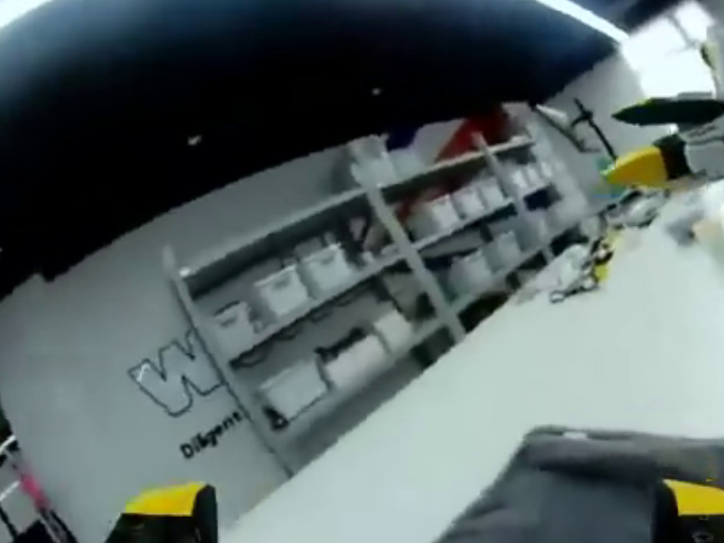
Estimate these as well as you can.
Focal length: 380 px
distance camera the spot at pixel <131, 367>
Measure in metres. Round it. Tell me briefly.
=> Maybe 2.3 m.
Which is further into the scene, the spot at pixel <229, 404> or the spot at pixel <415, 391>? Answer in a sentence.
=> The farther one is the spot at pixel <229, 404>.
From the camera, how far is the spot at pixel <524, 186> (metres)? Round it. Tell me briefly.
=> 3.7 m from the camera.
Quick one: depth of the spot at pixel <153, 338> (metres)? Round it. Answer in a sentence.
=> The spot at pixel <153, 338> sits about 2.4 m away.
